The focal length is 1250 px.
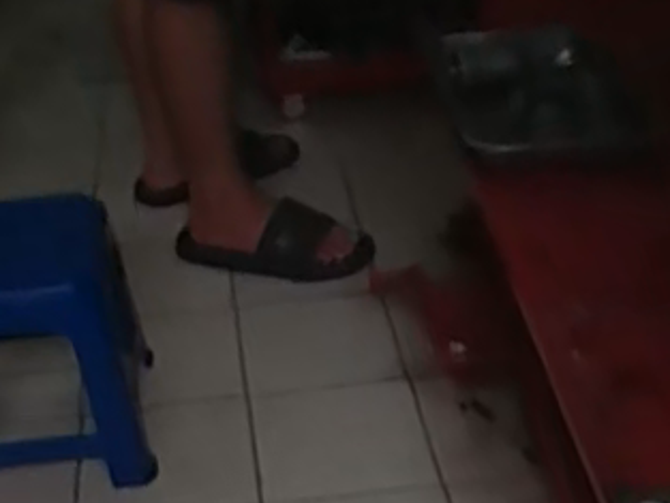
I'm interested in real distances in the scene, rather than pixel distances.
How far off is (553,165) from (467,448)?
1.162 ft

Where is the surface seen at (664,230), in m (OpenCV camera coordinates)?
(0.302, -0.020, 1.149)

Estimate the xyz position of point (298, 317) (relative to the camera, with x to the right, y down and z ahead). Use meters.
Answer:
(-0.050, 0.091, 1.719)

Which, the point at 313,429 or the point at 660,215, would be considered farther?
the point at 313,429

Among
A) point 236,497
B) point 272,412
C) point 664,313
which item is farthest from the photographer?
point 272,412

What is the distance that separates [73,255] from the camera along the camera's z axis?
1.35 m

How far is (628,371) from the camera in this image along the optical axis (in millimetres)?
967

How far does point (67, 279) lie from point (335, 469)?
0.37 metres

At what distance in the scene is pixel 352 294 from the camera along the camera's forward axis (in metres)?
1.74

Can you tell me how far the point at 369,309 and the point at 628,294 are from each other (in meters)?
0.64

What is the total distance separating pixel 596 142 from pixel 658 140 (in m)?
0.08

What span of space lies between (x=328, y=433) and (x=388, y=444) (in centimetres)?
7.8

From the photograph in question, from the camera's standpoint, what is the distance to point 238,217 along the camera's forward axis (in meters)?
1.81

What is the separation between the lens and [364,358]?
1.61 meters

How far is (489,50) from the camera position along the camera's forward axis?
1473 mm

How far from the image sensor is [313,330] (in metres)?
1.68

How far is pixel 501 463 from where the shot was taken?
1411mm

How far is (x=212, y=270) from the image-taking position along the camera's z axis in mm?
1796

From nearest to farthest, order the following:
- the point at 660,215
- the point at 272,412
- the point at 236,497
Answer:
the point at 660,215 < the point at 236,497 < the point at 272,412

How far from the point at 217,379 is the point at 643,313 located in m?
0.71

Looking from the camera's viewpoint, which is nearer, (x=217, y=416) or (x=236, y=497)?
(x=236, y=497)

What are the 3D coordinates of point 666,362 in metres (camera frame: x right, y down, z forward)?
(0.252, 0.085, 0.953)

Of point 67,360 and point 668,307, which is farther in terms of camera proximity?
point 67,360
